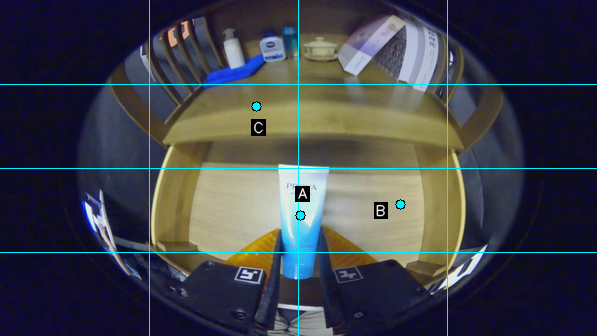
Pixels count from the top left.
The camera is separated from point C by 19.6 centimeters.
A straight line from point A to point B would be 22.2 centimeters long.
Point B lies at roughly 23.4 centimeters from the camera.
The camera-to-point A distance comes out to 11.7 centimeters.
